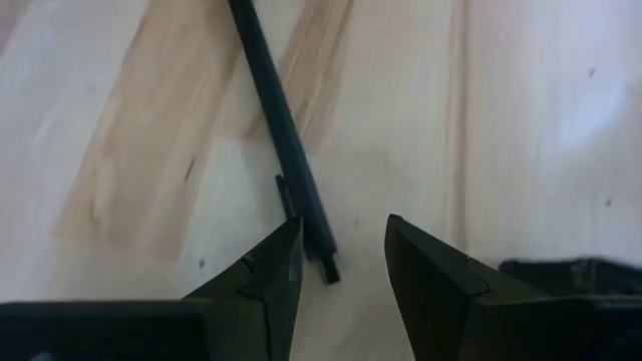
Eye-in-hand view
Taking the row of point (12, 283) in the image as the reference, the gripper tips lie above it.
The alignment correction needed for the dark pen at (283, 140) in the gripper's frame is 0.024m left and 0.025m up.
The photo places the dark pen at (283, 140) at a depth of 0.127m.
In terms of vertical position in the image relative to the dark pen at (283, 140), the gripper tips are further down.
